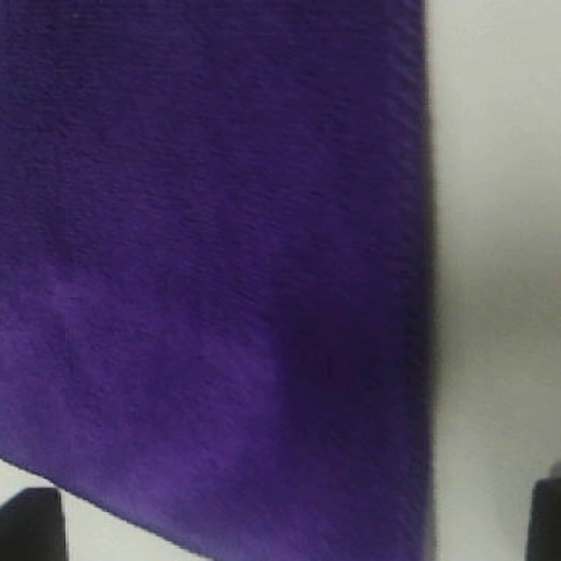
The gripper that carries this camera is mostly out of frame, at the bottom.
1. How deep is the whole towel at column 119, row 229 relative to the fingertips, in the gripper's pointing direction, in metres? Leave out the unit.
0.057
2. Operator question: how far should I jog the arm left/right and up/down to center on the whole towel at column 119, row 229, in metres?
left 0.036 and up 0.037
